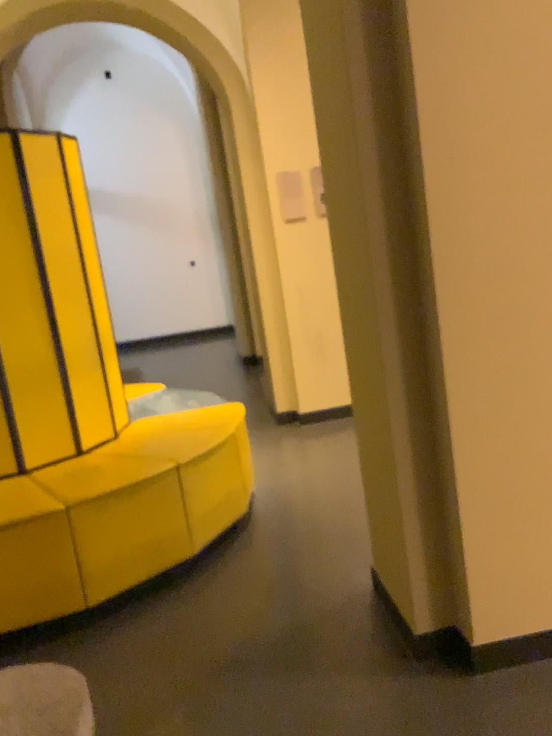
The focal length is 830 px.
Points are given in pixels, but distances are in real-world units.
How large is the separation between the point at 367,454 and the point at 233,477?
106 centimetres

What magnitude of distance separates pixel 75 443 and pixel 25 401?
0.35 m

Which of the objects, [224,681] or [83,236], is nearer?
[224,681]

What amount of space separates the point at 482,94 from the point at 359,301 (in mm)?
688

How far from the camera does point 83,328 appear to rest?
12.7 feet

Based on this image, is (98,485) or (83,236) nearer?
(98,485)

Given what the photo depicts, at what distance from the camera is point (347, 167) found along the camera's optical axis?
242 centimetres

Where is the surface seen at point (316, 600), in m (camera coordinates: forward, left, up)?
(3.07, -0.15, -0.87)

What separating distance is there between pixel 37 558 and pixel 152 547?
0.48 metres

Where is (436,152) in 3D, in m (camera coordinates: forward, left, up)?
(2.19, -0.43, 0.57)

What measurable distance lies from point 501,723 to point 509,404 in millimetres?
868

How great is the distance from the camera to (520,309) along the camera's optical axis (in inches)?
90.2

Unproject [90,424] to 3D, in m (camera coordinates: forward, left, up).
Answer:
(3.88, 0.86, -0.26)

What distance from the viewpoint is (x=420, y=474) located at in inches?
97.7

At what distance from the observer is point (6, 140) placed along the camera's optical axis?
3.47 m

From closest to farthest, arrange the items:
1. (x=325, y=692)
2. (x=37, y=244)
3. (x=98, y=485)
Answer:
(x=325, y=692) < (x=98, y=485) < (x=37, y=244)

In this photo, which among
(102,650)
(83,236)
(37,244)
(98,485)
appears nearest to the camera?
(102,650)

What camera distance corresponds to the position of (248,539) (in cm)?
378

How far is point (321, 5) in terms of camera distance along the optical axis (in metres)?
2.42

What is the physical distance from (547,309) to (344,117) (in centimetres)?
80

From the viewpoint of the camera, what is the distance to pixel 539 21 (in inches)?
85.4

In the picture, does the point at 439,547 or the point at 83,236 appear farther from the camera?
the point at 83,236

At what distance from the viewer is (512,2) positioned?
2152 mm
